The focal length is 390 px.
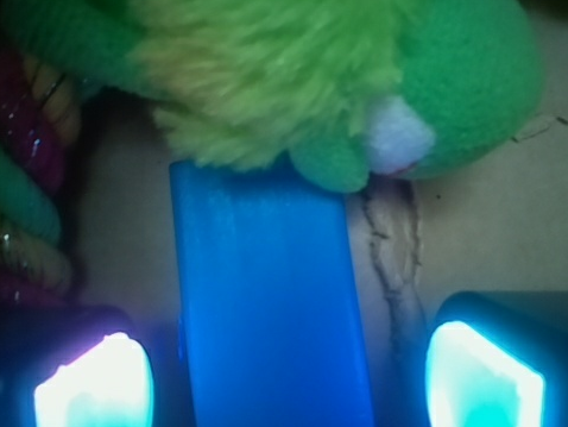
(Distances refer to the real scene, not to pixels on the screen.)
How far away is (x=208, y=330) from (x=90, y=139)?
2.06 inches

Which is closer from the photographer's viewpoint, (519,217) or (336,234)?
(336,234)

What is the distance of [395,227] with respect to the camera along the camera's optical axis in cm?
8.6

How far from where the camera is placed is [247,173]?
7.0cm

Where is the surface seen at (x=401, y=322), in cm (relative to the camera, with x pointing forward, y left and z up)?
(9.3, -2.7, -2.6)

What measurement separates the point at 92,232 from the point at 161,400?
0.042 m

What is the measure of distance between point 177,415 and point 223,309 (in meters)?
0.038

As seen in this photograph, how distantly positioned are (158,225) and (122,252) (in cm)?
1.0

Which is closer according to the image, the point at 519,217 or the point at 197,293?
the point at 197,293

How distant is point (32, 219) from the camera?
73 mm

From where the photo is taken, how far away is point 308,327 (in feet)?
0.233

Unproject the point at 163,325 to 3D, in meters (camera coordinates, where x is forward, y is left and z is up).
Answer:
(0.090, 0.028, -0.026)

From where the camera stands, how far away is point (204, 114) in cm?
4.9

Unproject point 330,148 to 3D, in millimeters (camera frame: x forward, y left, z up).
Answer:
(55, -7, 9)

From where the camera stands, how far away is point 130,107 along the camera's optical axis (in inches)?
3.48

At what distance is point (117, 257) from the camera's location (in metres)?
0.090

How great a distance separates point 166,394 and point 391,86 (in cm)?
8.2

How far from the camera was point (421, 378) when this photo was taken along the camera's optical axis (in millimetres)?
94

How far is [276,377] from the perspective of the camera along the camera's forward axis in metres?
0.071

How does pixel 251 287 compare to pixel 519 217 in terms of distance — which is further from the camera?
pixel 519 217

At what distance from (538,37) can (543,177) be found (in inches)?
1.39
